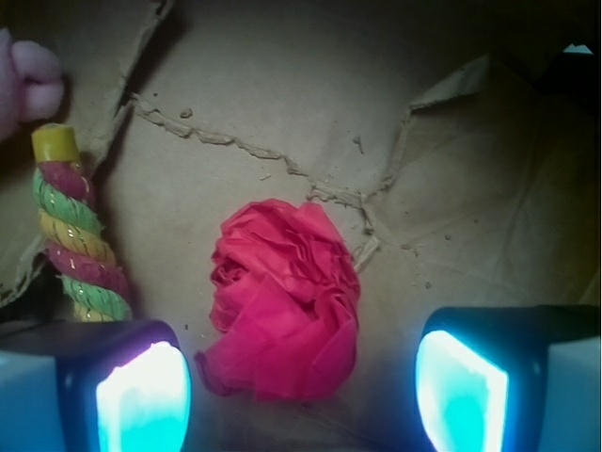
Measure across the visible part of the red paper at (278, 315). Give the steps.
True span ≈ 5.6 cm
Edges: (272, 398), (288, 204)
Span in the image = √((288 − 272)² + (398 − 204)²) = 195 px
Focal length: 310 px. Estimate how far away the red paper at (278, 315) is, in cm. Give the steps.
Depth = focal length × true span / span in the image = 310 × 5.6 / 195 = 8.9 cm
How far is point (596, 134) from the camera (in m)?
0.096
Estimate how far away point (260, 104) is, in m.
0.123
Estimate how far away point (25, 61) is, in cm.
9.9
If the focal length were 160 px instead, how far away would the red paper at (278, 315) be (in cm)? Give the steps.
Depth = focal length × true span / span in the image = 160 × 5.6 / 195 = 4.6 cm
